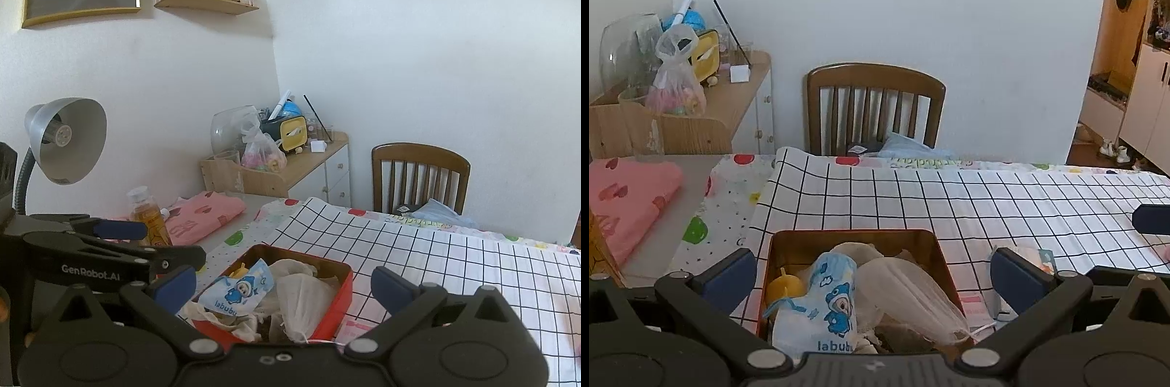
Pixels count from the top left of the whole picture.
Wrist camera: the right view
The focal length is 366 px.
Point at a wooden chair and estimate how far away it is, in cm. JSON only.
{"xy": [875, 105], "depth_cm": 123.9}
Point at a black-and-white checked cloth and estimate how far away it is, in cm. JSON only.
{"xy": [975, 199], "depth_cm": 57.0}
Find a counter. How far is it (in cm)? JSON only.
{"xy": [688, 175], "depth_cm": 56.1}
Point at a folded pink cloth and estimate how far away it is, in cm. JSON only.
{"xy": [630, 185], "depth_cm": 48.3}
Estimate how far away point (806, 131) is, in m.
1.301
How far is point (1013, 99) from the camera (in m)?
1.340
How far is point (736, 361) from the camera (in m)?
0.056
